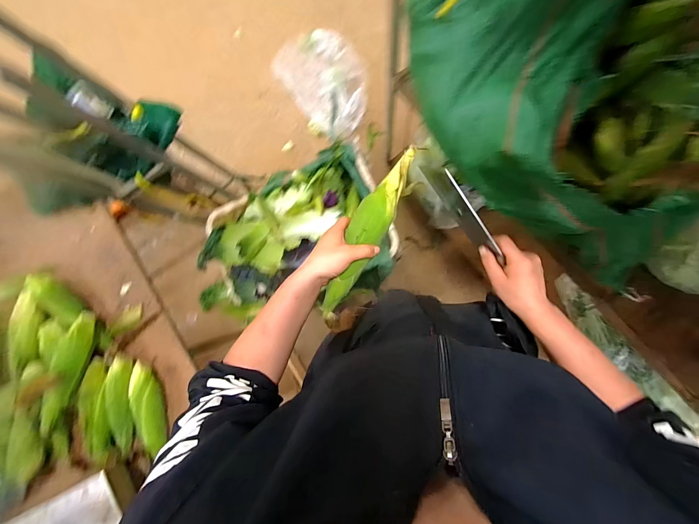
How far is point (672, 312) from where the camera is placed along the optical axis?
2.349 feet

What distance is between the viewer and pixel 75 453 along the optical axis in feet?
2.443

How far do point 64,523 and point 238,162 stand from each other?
1.387 metres

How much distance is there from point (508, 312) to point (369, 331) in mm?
226

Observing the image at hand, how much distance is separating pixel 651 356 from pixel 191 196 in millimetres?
1522

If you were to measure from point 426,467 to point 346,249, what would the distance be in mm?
320

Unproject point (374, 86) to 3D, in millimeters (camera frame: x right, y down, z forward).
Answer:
(120, -823, 1445)

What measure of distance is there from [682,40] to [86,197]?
129.6 cm

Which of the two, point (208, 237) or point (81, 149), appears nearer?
point (81, 149)

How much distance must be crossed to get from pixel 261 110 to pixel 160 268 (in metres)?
0.934

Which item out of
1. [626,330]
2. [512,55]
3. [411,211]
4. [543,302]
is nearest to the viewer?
[543,302]

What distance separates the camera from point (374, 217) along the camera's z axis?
51.7 cm

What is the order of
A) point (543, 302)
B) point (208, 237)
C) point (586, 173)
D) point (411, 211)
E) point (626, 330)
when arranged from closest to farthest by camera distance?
point (543, 302), point (586, 173), point (626, 330), point (208, 237), point (411, 211)

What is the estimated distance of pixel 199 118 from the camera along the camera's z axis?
59.96 inches

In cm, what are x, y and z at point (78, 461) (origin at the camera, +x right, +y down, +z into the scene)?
(-65.6, 48.3, 74.5)

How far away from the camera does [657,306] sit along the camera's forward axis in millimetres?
730

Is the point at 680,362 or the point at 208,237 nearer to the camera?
the point at 680,362

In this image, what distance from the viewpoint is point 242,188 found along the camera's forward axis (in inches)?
54.17

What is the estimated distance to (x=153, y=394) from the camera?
736 millimetres

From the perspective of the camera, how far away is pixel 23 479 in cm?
74.9

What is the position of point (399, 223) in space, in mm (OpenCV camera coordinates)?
(236, -181, 1446)

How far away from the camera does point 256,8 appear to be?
5.270 ft

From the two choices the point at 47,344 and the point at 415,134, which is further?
the point at 415,134
